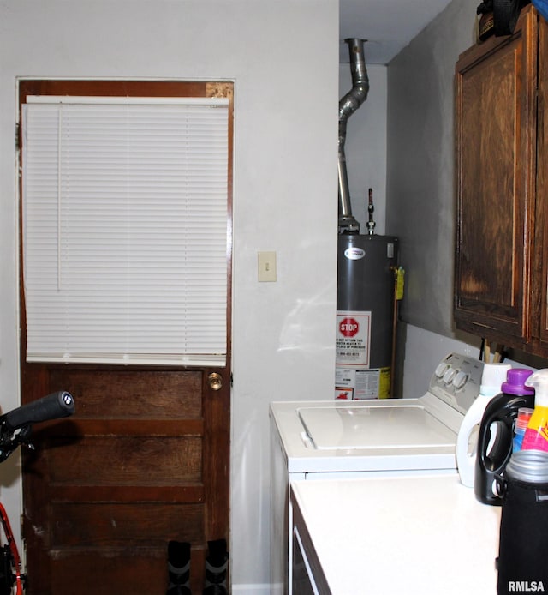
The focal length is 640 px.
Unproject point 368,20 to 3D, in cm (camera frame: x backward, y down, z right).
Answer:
(-312, -134, 46)

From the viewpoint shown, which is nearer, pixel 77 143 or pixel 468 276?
pixel 468 276

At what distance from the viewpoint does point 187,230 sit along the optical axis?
279cm

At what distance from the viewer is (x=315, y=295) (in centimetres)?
281

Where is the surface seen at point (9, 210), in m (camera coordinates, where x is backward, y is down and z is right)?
(-2.77, -0.37, -1.14)

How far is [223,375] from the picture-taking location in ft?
9.26

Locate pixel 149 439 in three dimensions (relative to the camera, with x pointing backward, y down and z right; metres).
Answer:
(-2.84, 0.62, -0.55)

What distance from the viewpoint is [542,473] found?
987mm

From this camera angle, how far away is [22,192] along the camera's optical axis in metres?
2.77

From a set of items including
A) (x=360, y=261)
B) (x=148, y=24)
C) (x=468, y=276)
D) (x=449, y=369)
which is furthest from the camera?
(x=360, y=261)

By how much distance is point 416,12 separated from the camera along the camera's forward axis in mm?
3018

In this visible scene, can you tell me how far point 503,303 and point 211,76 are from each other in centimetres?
172

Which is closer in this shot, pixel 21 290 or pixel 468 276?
pixel 468 276

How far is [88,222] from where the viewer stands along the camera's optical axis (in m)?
2.79

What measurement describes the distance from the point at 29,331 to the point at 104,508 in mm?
845

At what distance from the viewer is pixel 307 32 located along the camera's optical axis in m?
2.75

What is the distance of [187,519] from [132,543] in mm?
264

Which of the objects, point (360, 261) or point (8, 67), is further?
point (360, 261)

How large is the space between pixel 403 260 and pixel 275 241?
111 centimetres

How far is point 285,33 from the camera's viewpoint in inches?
108

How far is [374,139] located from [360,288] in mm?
1046

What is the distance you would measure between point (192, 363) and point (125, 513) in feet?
2.40

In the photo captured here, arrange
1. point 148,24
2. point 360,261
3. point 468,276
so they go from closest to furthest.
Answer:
1. point 468,276
2. point 148,24
3. point 360,261
